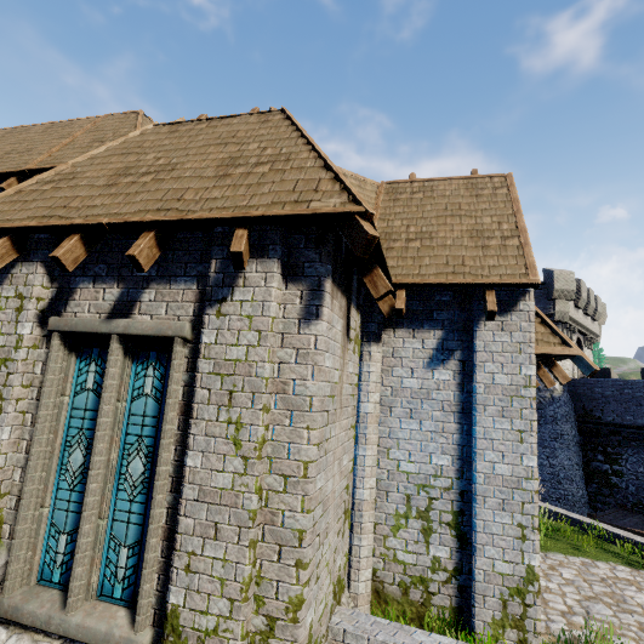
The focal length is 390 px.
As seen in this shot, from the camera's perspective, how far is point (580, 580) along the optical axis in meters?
8.87

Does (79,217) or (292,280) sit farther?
(79,217)

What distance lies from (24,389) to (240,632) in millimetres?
4448

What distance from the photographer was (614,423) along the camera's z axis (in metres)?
22.6

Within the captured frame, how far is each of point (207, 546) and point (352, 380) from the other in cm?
330

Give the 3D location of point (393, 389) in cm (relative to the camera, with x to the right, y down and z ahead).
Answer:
(137, 128, 737)

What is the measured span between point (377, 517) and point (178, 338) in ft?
15.7

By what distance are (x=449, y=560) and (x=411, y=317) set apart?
4273 millimetres

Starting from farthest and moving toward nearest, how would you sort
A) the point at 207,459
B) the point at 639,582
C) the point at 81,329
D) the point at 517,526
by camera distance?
the point at 639,582 > the point at 517,526 > the point at 81,329 > the point at 207,459

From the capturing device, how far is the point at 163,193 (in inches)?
224

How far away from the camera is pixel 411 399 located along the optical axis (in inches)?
286

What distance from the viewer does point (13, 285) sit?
5.96 meters

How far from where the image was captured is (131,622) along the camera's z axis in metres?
4.78

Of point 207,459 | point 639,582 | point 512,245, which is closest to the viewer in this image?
point 207,459

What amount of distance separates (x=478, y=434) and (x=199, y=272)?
5272 millimetres

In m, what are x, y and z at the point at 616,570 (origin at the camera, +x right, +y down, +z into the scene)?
(7.25, 6.09, 9.56)

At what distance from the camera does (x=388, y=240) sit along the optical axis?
8.08 meters

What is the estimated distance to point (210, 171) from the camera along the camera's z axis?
5911 millimetres

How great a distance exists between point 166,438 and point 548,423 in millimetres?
25082

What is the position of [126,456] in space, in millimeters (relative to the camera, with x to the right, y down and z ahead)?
(-2660, 1832, 5354)

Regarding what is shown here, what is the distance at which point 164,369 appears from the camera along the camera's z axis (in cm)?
544

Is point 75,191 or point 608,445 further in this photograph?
point 608,445

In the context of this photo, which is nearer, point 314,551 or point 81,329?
point 314,551
